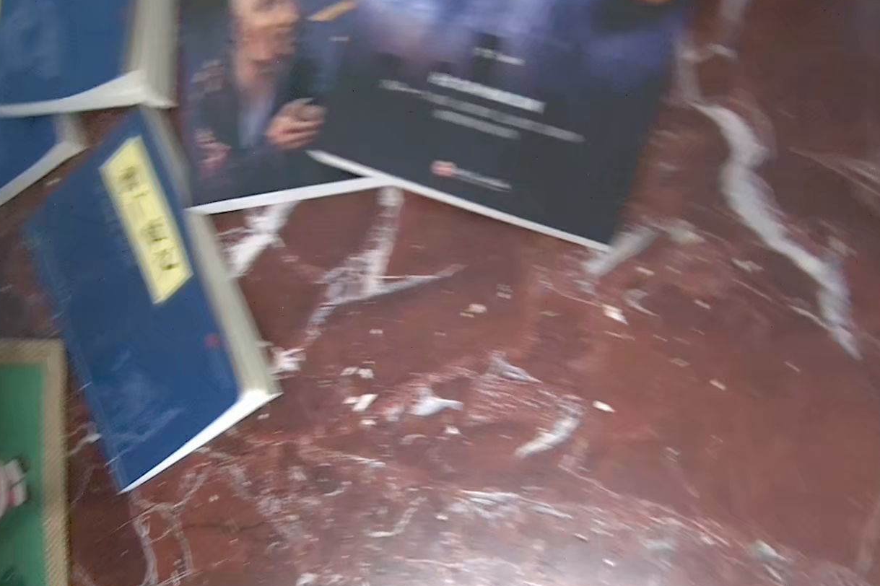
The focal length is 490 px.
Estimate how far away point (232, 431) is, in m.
0.290
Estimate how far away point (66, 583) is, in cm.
33.5
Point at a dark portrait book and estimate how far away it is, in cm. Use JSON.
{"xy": [510, 47], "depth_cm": 21.5}
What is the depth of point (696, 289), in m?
0.214
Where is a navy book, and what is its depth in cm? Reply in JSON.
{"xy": [154, 323], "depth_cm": 29.1}
